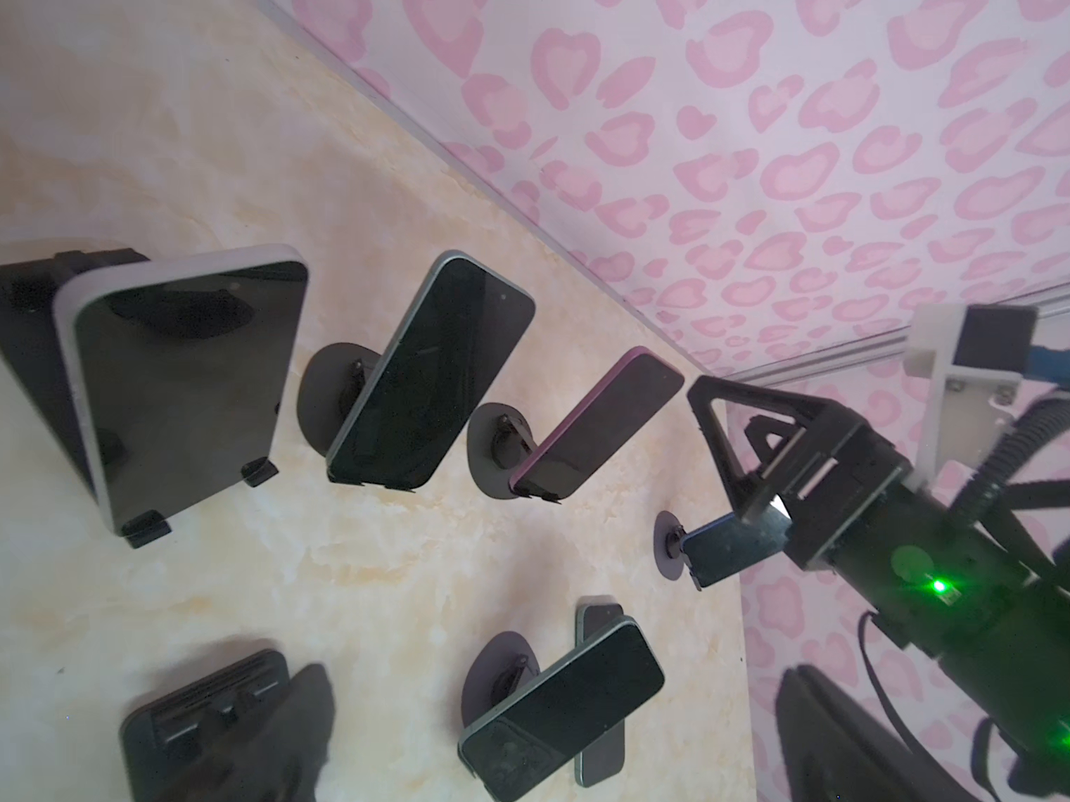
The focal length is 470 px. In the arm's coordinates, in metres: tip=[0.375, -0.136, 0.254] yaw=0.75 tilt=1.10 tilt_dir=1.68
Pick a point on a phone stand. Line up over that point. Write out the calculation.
Phone stand: pixel (340, 367)
Spot straight below the gripper: (188, 637)
Offset right in the picture ≈ 0.054 m
Offset up in the picture ≈ 0.159 m
Picture right, in the arm's axes = (cos(yaw), sin(yaw)) = (cos(0.75), sin(0.75)) = (0.732, 0.682)
Picture up, in the arm's axes = (-sin(yaw), cos(yaw)) = (-0.682, 0.732)
Move = offset right × picture right + offset up × picture up = 0.054 × (0.732, 0.682) + 0.159 × (-0.682, 0.732) = (-0.069, 0.153) m
New position = tip + move = (0.375, -0.136) + (-0.069, 0.153) = (0.306, 0.017) m
Length of the move = √((-0.069)² + 0.153²) = 0.168 m
Lined up already (within 0.02 m)? 0.168 ≥ 0.02, so no
